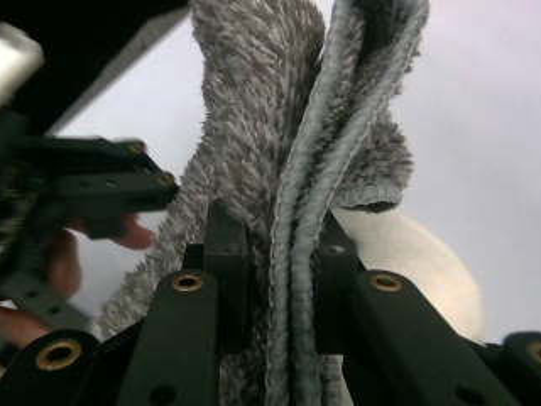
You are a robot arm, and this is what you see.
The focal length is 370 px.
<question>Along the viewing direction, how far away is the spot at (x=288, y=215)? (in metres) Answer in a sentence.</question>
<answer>From the viewpoint of this photo, the spot at (x=288, y=215) is 0.082 metres away.</answer>
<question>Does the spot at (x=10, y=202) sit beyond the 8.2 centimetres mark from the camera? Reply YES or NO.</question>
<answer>YES</answer>
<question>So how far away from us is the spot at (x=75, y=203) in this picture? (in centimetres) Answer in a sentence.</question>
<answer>Relative to the camera, the spot at (x=75, y=203) sits at a depth of 14.6 centimetres.</answer>
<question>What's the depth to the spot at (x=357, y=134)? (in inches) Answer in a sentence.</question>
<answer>The depth of the spot at (x=357, y=134) is 3.3 inches.</answer>
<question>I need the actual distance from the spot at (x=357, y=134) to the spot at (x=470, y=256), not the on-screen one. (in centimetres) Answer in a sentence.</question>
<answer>Between the spot at (x=357, y=134) and the spot at (x=470, y=256), the distance is 16.6 centimetres.</answer>
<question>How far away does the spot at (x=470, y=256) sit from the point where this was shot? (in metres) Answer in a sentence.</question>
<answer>From the lens, the spot at (x=470, y=256) is about 0.215 metres away.</answer>
